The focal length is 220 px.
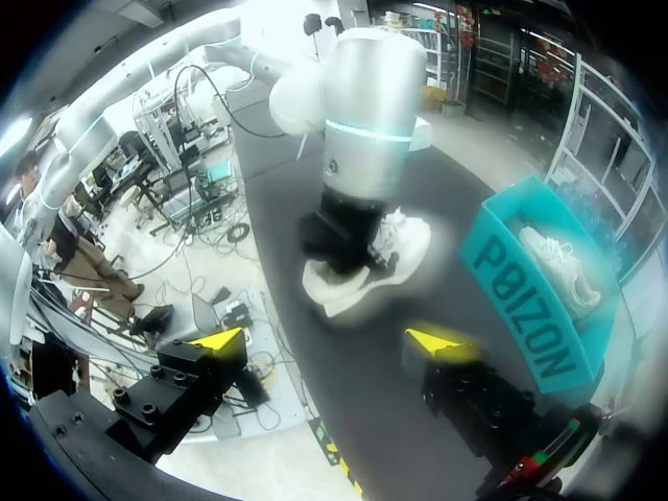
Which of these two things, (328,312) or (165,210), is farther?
(165,210)

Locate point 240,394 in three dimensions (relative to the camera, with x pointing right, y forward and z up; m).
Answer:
(-0.427, 0.871, -0.700)

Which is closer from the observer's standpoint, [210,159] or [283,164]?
[283,164]

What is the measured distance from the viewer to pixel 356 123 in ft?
0.588

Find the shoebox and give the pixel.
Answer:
(522, 303)

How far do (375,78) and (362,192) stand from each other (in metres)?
0.121

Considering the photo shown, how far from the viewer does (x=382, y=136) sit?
0.182m

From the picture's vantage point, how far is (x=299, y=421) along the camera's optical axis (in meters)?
0.795

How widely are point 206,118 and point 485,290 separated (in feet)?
16.221

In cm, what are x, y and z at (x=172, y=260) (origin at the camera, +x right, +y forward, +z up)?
(-137.3, 162.0, -6.6)

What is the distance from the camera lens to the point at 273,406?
0.840 meters

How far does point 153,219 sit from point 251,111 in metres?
1.863

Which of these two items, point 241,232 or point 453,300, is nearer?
point 453,300

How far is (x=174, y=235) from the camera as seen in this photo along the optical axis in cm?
181.0

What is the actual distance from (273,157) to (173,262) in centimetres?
147.5

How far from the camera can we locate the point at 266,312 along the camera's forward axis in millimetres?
1128

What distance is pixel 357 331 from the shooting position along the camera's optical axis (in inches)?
15.06

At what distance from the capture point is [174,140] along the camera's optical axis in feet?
8.243
